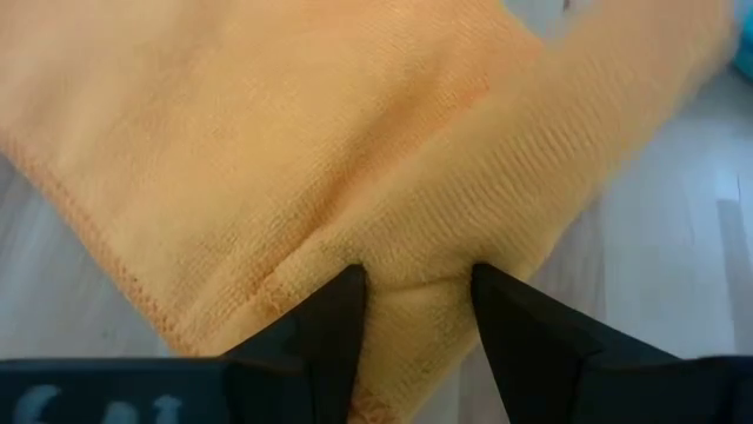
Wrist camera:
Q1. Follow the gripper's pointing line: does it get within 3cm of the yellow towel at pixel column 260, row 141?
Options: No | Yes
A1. No

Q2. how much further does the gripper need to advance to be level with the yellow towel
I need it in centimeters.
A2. 2.3cm.

